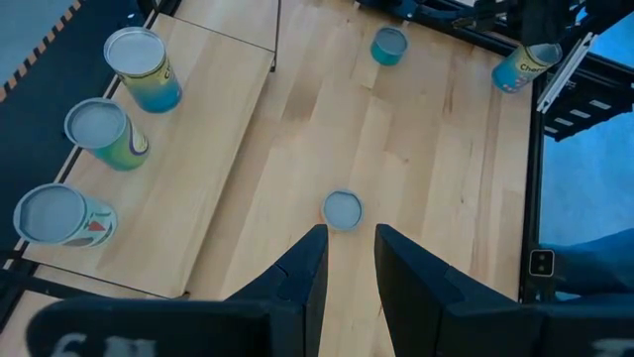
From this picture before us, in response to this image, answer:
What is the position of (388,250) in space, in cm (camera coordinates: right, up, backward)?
(1.9, -1.9, -8.8)

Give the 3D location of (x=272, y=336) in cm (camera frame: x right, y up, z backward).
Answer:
(-0.5, -1.8, -3.6)

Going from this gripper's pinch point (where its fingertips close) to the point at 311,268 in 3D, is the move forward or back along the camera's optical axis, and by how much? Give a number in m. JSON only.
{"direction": "back", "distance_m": 0.038}

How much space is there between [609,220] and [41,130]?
2485mm

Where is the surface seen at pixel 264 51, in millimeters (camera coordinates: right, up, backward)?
(-93, 217, -531)

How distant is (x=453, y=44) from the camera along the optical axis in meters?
0.667

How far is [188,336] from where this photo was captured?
1.42 inches

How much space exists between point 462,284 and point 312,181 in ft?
1.530

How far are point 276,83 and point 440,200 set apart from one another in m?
0.354

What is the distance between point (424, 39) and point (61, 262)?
716 mm

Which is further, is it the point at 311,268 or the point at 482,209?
the point at 482,209

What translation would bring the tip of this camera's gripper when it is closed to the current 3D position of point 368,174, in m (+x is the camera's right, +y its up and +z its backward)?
(0.072, 0.032, -0.441)

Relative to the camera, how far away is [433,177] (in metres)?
0.572

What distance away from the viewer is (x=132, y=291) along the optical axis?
406 mm

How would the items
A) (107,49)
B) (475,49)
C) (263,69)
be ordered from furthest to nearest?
(475,49), (263,69), (107,49)

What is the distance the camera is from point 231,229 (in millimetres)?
487

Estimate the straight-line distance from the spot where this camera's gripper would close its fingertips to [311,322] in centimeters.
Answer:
4.7

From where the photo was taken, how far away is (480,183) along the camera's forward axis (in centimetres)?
58.5

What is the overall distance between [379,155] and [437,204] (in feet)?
0.433

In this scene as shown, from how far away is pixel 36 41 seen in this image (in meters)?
1.389

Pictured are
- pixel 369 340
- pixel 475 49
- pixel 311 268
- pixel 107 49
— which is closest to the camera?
pixel 311 268

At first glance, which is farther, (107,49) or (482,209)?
(482,209)

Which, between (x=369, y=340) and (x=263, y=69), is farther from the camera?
(x=263, y=69)

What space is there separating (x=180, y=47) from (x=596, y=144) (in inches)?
75.84

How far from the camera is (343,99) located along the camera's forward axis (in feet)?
1.914

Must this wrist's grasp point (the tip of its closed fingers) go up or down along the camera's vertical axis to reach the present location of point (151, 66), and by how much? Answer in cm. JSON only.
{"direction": "up", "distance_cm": 15.9}

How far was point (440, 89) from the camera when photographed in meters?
0.628
